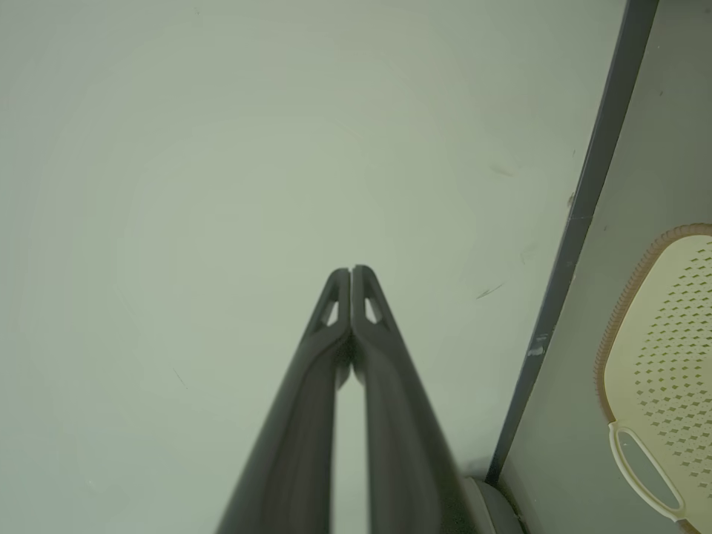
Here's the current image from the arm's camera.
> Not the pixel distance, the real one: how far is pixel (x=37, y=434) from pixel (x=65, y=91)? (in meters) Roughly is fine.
About 0.65 m.
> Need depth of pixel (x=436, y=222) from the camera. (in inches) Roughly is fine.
About 24 in.
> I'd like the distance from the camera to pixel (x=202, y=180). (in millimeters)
About 488 mm.
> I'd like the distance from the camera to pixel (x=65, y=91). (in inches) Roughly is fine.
About 15 in.
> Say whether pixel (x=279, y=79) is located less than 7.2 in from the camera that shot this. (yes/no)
No.
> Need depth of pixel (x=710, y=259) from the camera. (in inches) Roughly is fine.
About 15 in.
